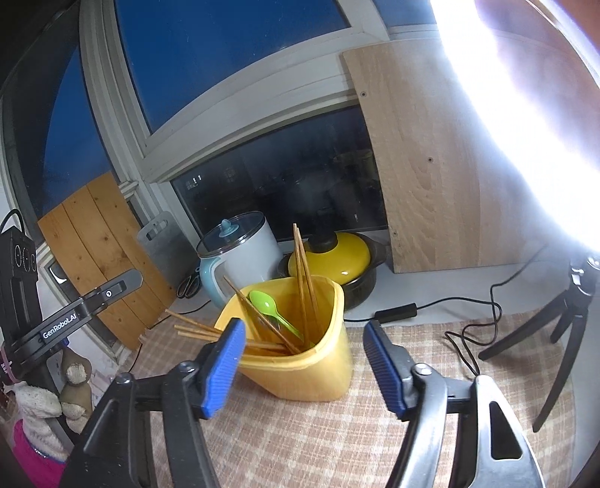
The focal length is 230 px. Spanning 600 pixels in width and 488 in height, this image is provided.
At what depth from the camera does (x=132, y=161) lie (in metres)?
0.52

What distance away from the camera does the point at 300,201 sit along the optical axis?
55.1cm

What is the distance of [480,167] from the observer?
26.5 centimetres

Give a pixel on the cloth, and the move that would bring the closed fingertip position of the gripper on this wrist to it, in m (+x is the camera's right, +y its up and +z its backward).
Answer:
[338, 443], offset (0.043, -0.186, -0.085)

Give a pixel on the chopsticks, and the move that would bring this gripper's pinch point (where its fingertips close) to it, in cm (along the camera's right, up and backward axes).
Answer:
(304, 274), offset (0.1, 2.1, -13.8)

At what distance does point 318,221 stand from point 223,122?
12.88 inches

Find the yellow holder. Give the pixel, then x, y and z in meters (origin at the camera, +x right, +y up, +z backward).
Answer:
(300, 360), at (-0.001, -0.085, -0.185)

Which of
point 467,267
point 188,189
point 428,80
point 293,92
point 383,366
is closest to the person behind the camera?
point 383,366

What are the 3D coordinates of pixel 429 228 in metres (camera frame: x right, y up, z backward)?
(0.222, 0.056, -0.355)

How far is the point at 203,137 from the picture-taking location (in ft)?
1.43

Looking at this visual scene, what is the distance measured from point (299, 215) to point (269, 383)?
1.389 feet

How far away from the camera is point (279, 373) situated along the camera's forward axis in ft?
0.68

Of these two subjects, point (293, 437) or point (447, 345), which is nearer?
point (293, 437)

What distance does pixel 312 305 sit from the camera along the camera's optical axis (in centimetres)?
27.3

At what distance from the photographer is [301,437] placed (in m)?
0.23

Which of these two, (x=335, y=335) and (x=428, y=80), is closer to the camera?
(x=335, y=335)

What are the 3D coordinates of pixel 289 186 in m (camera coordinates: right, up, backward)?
(-0.031, 0.179, -0.532)

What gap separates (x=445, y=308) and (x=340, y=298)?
215 mm

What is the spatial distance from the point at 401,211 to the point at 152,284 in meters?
0.67

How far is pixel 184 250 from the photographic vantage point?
691 millimetres

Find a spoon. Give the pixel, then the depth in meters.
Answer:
[268, 304], 0.292 meters
